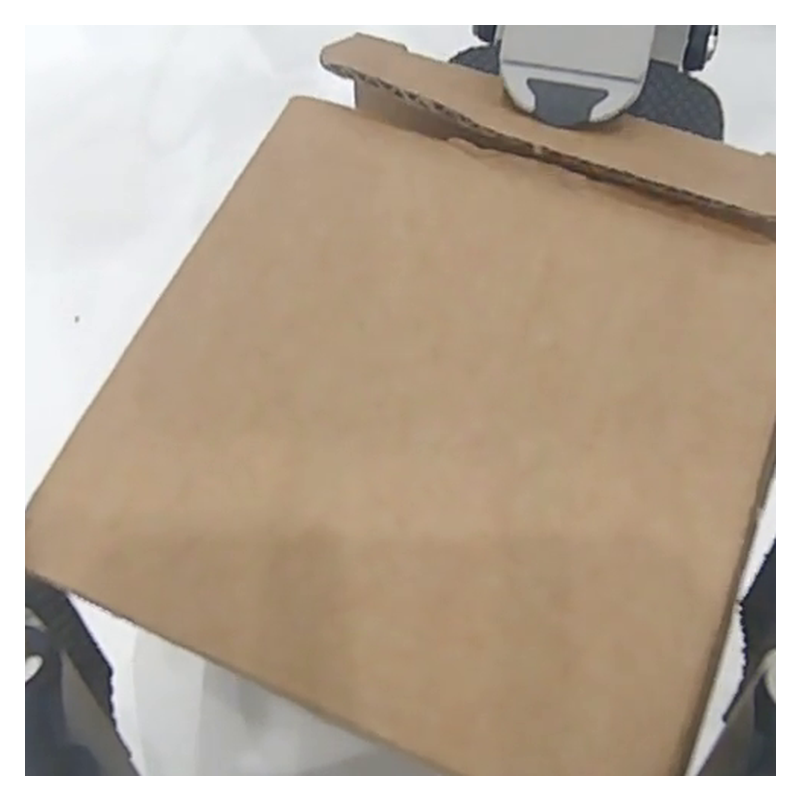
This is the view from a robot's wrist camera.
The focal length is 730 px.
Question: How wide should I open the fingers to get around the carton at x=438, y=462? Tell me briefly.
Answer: Just about 0.088 m.

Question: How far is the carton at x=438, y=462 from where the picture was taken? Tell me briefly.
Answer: Roughly 0.095 m.

